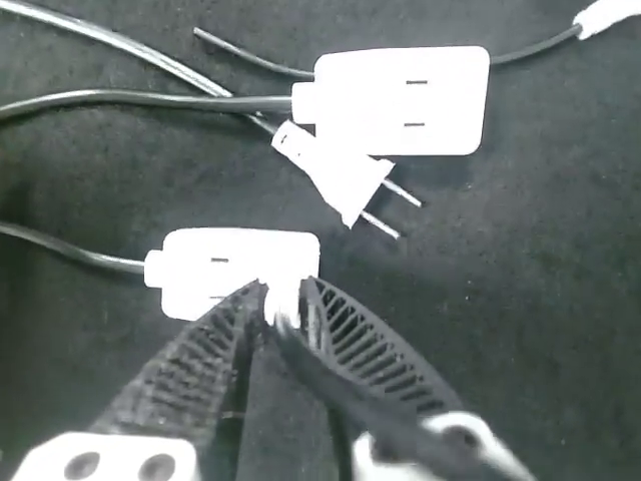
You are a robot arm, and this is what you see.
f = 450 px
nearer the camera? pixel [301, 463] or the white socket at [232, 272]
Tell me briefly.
the white socket at [232, 272]
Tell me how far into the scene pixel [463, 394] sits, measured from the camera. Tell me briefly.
Roughly 158 millimetres from the viewpoint.
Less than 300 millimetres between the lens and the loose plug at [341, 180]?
yes
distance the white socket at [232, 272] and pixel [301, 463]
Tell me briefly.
About 79 millimetres apart.
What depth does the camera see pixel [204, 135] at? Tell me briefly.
156 millimetres, roughly.
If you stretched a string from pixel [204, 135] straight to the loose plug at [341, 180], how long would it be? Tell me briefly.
The distance is about 50 millimetres.
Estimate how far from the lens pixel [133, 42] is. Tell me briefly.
Approximately 154 millimetres.
